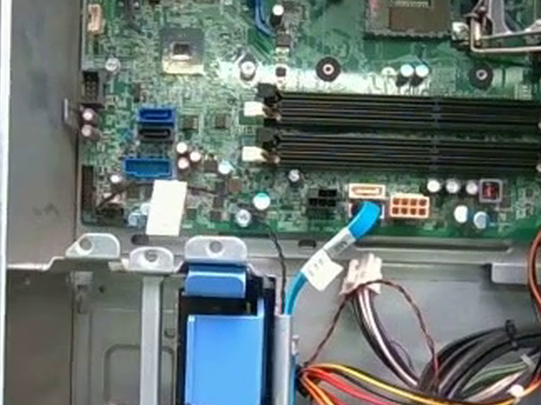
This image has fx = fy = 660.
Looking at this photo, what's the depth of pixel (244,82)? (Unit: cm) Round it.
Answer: 33 centimeters
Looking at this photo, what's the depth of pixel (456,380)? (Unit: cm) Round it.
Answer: 28 centimeters
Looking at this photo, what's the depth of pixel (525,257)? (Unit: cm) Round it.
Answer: 33 centimeters
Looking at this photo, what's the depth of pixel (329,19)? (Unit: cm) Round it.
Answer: 33 centimeters
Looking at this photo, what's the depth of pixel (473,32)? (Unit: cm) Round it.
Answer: 33 centimeters
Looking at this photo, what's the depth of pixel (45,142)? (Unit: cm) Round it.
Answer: 28 centimeters
